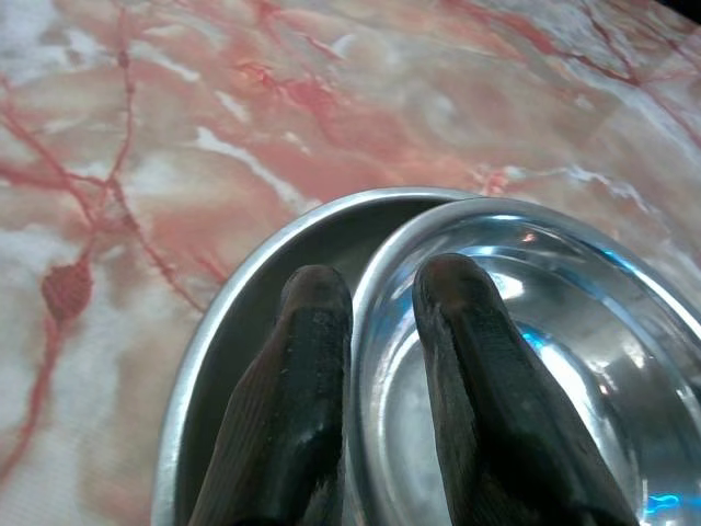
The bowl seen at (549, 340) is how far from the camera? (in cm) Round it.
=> Somewhere near 17 cm.
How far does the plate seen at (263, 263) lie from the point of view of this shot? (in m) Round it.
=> Its depth is about 0.14 m.
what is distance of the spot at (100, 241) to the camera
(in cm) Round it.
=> I'd say 16 cm.
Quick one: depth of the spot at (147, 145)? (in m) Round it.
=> Its depth is about 0.19 m.
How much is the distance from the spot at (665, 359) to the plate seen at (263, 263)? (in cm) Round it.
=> Straight line: 14 cm.
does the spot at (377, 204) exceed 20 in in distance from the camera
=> no
